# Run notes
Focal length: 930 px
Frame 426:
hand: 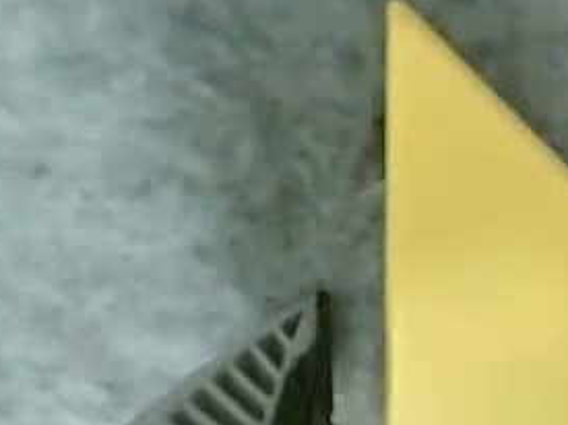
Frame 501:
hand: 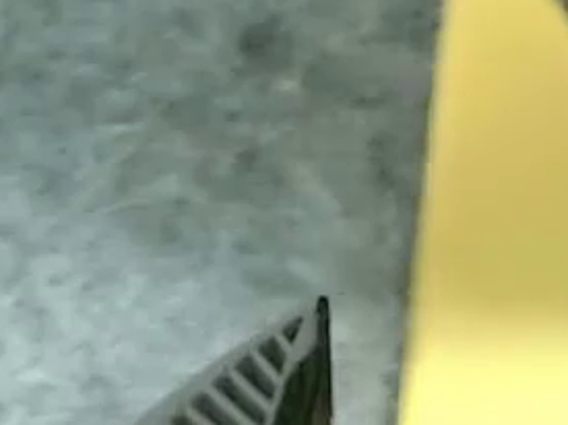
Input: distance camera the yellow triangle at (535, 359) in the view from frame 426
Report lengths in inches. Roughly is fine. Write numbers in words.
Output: Five inches.
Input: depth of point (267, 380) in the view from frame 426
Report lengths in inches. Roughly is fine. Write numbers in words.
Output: Four inches.
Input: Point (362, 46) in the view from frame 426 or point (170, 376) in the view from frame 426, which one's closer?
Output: Point (362, 46) in the view from frame 426.
